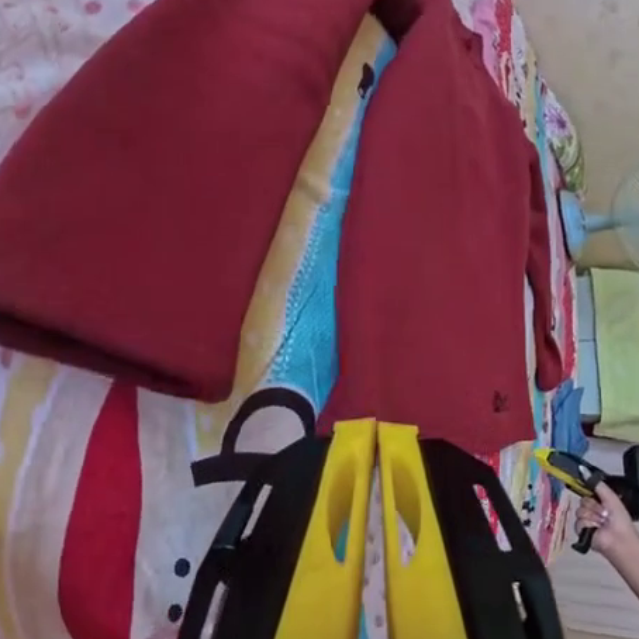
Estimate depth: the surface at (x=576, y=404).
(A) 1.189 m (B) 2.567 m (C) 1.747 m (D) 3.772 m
A
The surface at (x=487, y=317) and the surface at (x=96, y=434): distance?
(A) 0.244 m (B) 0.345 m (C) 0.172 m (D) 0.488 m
D
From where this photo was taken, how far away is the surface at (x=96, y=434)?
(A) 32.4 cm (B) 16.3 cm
B
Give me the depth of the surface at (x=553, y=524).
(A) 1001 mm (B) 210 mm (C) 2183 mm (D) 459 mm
A
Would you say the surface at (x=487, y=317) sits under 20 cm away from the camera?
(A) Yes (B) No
B
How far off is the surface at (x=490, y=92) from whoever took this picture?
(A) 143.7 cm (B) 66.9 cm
B
